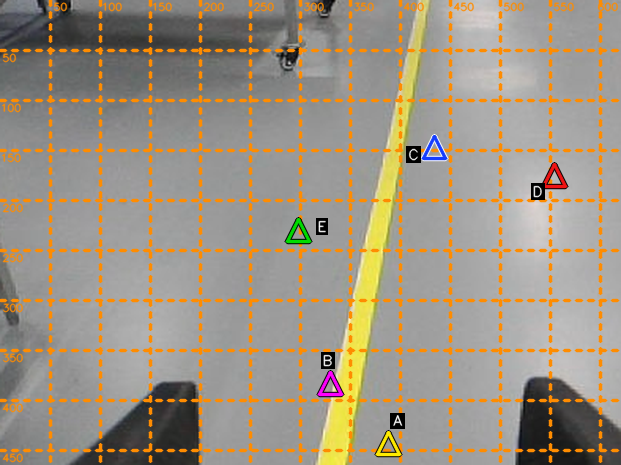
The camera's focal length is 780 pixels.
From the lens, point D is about 2.36 meters away.
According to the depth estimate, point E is 2.17 meters from the camera.
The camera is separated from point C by 2.57 meters.
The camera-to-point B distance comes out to 1.63 meters.
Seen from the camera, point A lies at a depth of 1.48 meters.
